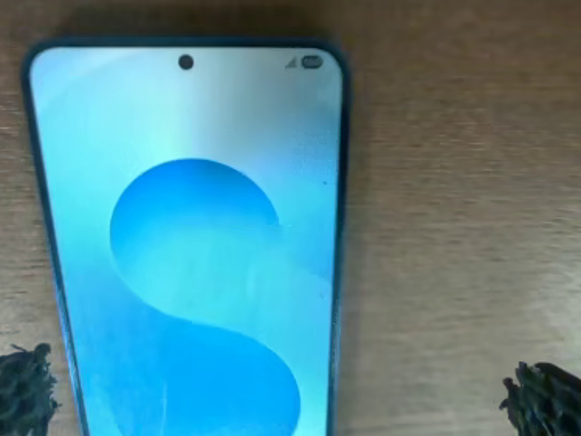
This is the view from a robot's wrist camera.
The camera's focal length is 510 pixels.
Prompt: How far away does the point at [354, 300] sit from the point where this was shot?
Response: 5.9 inches

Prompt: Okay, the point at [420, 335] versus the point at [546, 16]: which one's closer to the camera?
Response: the point at [546, 16]

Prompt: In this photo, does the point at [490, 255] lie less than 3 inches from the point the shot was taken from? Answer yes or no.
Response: no

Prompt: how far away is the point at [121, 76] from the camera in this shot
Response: 4.6 inches

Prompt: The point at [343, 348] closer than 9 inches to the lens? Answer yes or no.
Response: yes

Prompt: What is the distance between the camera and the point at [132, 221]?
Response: 5.1 inches

